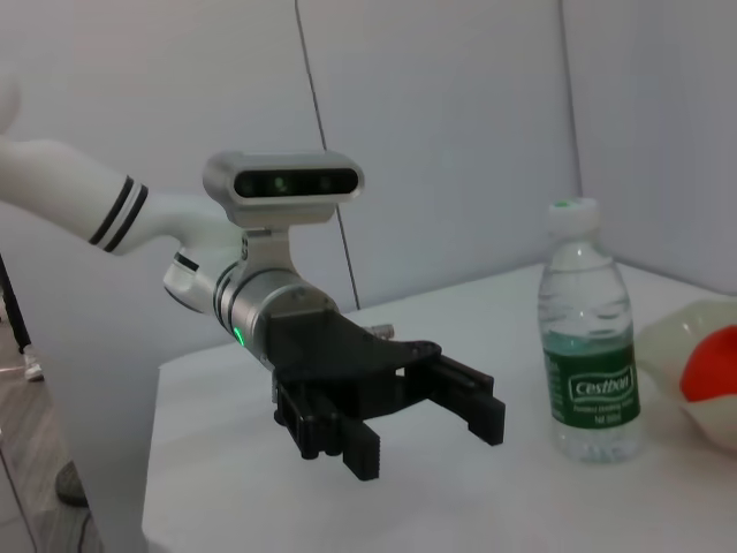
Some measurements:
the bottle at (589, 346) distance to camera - 17.6 inches
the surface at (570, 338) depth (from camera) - 17.8 inches
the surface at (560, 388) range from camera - 18.3 inches
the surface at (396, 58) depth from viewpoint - 34.5 inches
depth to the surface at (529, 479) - 18.4 inches
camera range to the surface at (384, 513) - 18.1 inches
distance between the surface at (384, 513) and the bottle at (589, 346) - 6.8 inches
